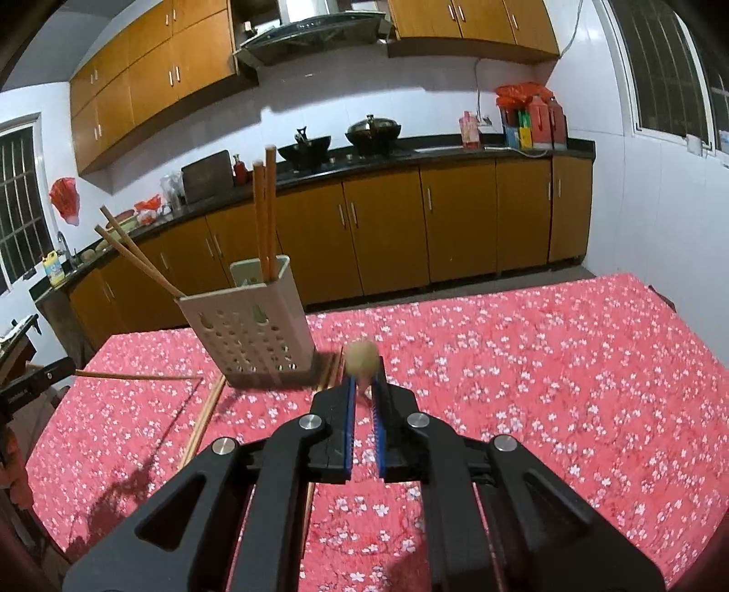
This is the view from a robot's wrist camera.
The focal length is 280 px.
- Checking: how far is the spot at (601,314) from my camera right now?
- about 0.32 meters
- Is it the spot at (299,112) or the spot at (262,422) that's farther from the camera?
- the spot at (299,112)
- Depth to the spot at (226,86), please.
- about 1.24 meters
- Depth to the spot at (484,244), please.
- about 1.47 meters
